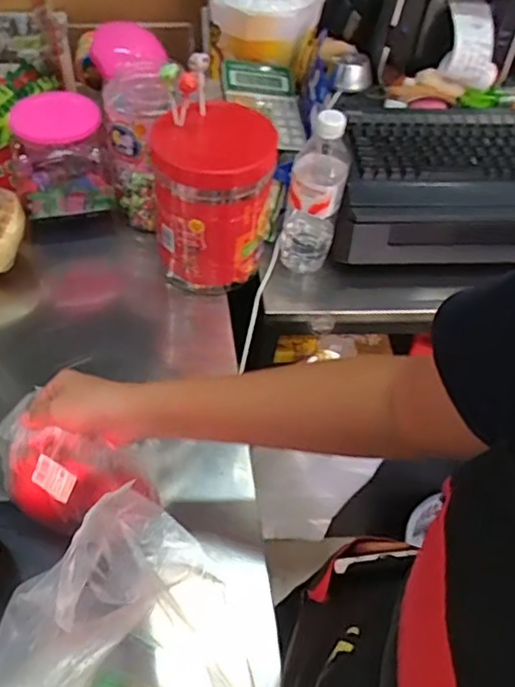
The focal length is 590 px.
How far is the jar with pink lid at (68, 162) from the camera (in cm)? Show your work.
Edge pixels: (61, 90), (61, 216)
Actual size ~ 17.5 cm
Apparent size = 216 - 90 = 126 px
Depth = focal length * actual size / apparent size = 590 * 17.5 / 126 = 81.9 cm
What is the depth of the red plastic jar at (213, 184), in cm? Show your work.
Edge pixels: (213, 101), (213, 290)
Actual size ~ 24.6 cm
Apparent size = 290 - 101 = 189 px
Depth = focal length * actual size / apparent size = 590 * 24.6 / 189 = 76.8 cm
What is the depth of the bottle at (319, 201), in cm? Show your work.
Edge pixels: (335, 109), (295, 273)
Actual size ~ 21.9 cm
Apparent size = sqrt((335 - 295)**2 + (273 - 109)**2) = 169 px
Depth = focal length * actual size / apparent size = 590 * 21.9 / 169 = 76.5 cm
